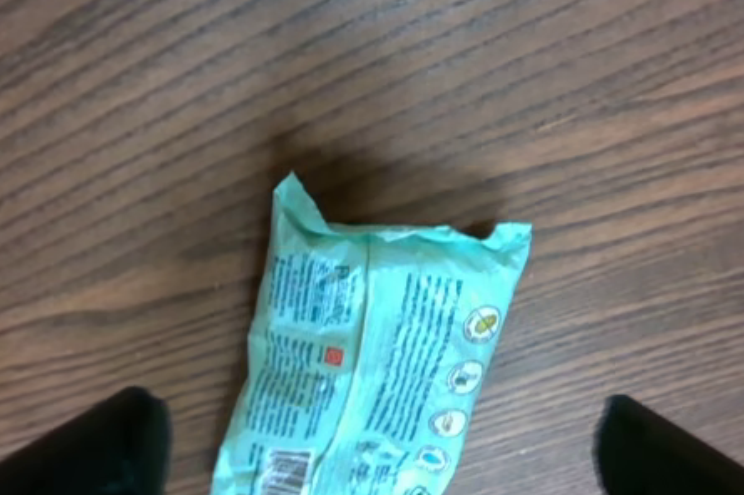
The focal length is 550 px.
Operator: If the picture were mirrored top-to-bottom, would the green packet at (383, 301) then sit nearer the bottom edge than the black barcode?
a) yes
b) no
Robot: a) yes
Operator: In a Cartesian frame with y pointing up over the image, would subtracting the y of the green packet at (383, 301) from the y of the black barcode give a negative or positive number?
a) positive
b) negative
Robot: b) negative
